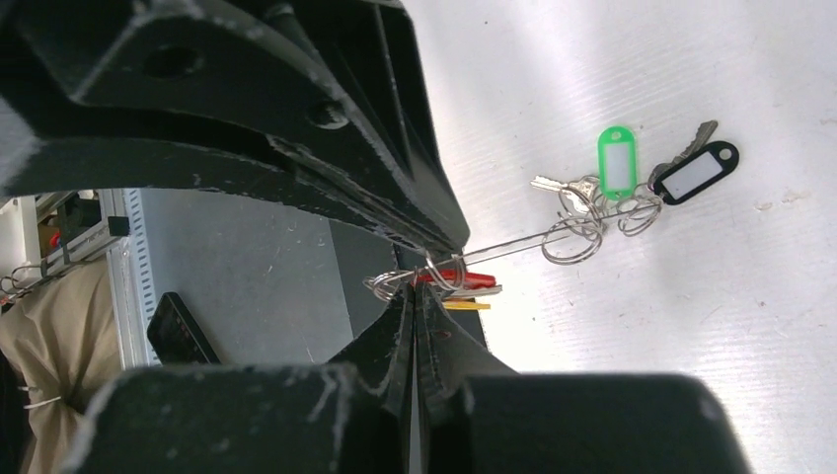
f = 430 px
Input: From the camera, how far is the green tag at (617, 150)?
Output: About 27.8 centimetres from the camera.
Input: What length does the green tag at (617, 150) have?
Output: I'd guess 4.8 centimetres.
